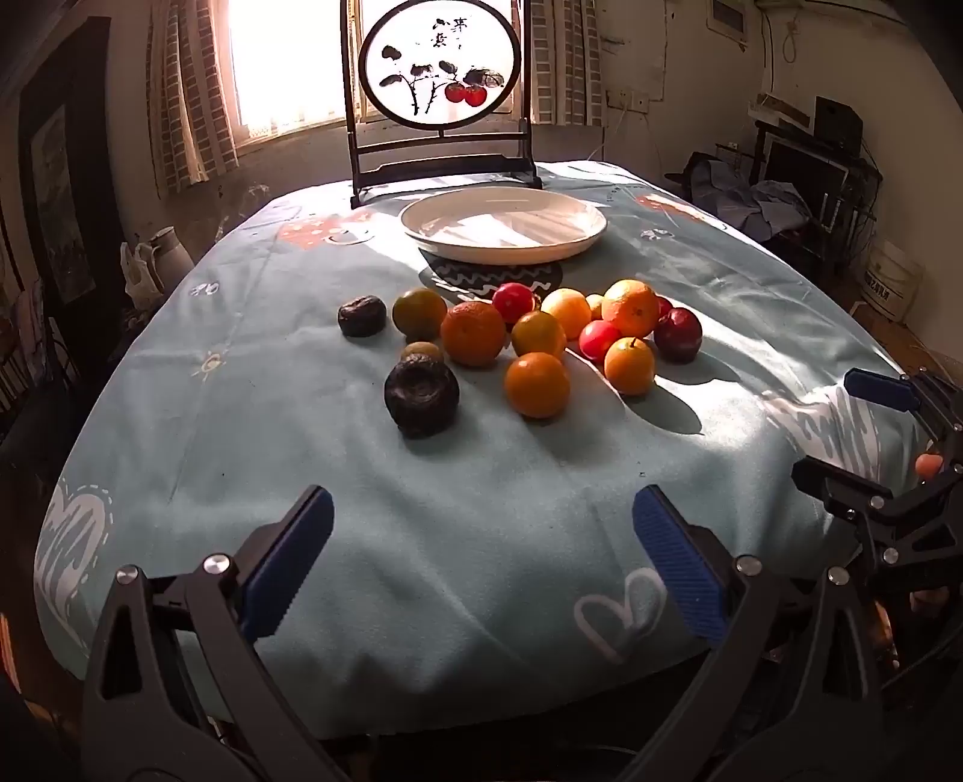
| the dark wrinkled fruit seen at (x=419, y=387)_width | 4.4 cm |
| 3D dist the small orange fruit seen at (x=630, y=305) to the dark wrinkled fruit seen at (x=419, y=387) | 15.8 cm |
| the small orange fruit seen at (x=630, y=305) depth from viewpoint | 24.7 cm |
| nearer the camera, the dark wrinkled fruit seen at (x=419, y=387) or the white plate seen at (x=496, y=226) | the dark wrinkled fruit |
